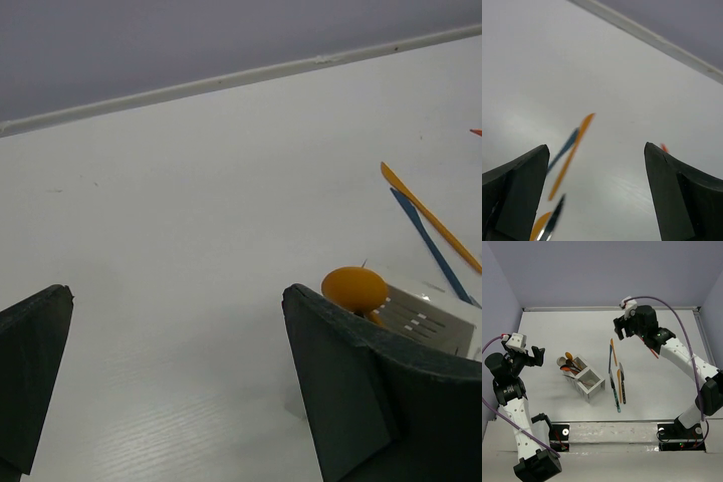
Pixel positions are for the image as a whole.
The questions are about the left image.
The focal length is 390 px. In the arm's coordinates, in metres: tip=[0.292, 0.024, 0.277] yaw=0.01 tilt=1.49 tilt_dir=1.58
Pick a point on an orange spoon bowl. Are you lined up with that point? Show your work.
Orange spoon bowl: pixel (353, 288)
Going straight down, the gripper lands at: (200, 422)
Gap right in the image ≈ 0.107 m
Gap up in the image ≈ 0.050 m
Image right, in the arm's axes = (cos(yaw), sin(yaw)) = (cos(0.01), sin(0.01)) = (1.000, 0.010)
Image up, in the arm's axes = (-sin(yaw), cos(yaw)) = (-0.010, 1.000)
Move = gap right · image right + gap up · image up = 0.107 · (1.000, 0.010) + 0.050 · (-0.010, 1.000) = (0.106, 0.051) m
New position = tip + move = (0.292, 0.024) + (0.106, 0.051) = (0.398, 0.075) m
Length of the move = √(0.106² + 0.051²) = 0.118 m
Lined up (within 0.02 m)? 0.118 ≥ 0.02, so no
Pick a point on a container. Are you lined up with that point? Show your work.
Container: pixel (435, 314)
Going straight down, the gripper lands at: (200, 422)
Gap right in the image ≈ 0.181 m
Gap up in the image ≈ 0.051 m
Image right, in the arm's axes = (cos(yaw), sin(yaw)) = (cos(0.01), sin(0.01)) = (1.000, 0.010)
Image up, in the arm's axes = (-sin(yaw), cos(yaw)) = (-0.010, 1.000)
Move = gap right · image right + gap up · image up = 0.181 · (1.000, 0.010) + 0.051 · (-0.010, 1.000) = (0.180, 0.053) m
New position = tip + move = (0.292, 0.024) + (0.180, 0.053) = (0.472, 0.077) m
Length of the move = √(0.180² + 0.053²) = 0.188 m
Lined up (within 0.02 m)? 0.188 ≥ 0.02, so no
